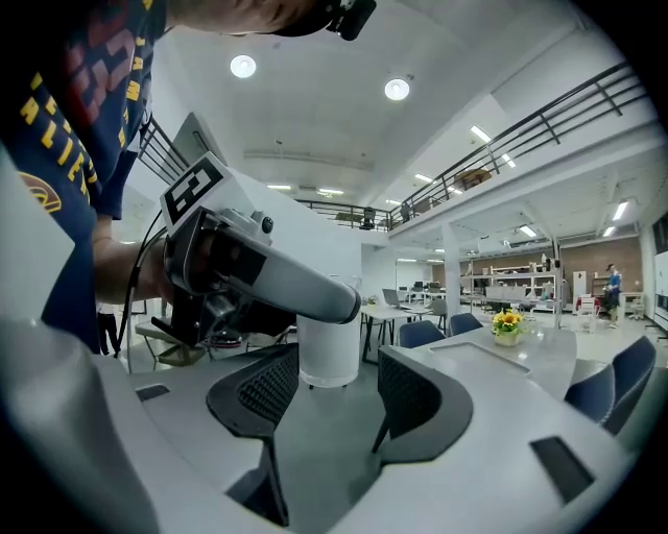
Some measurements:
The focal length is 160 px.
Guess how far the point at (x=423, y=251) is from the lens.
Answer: 5.40 meters.
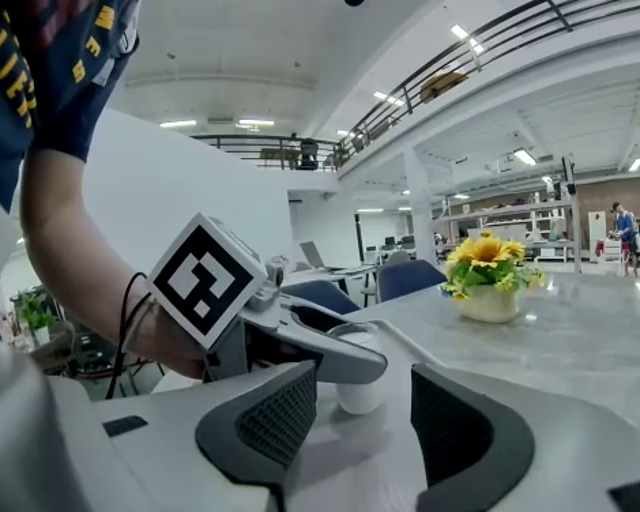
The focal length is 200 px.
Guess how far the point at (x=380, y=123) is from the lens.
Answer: 3.48 meters.
